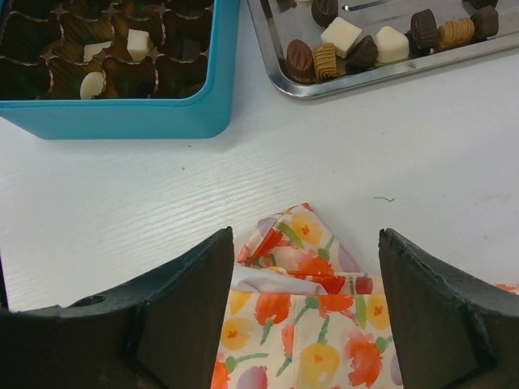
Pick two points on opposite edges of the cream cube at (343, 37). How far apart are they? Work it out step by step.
Physical size: about 2.9 cm
Endpoints: (329, 27), (354, 46)
Size in the image = sqrt((354 - 329)^2 + (46 - 27)^2) = 31 px
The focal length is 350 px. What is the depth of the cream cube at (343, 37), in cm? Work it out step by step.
Distance from the camera = focal length * physical size / size in the image = 350 * 2.9 / 31 = 32.7 cm
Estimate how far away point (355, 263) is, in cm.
26.6
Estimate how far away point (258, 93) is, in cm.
31.6
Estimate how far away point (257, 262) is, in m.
0.256
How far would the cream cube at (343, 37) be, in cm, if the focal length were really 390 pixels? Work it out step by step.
Distance from the camera = focal length * physical size / size in the image = 390 * 2.9 / 31 = 36.5 cm
